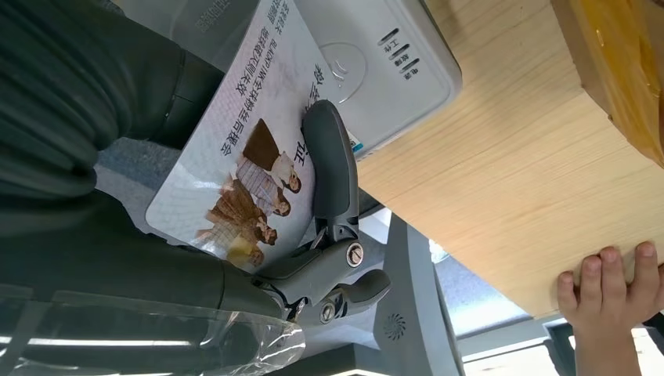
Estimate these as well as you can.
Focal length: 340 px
white reader position in the image: (368,70)
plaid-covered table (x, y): not found
front-most of pixel (448,120), pixel (349,23): pixel (349,23)
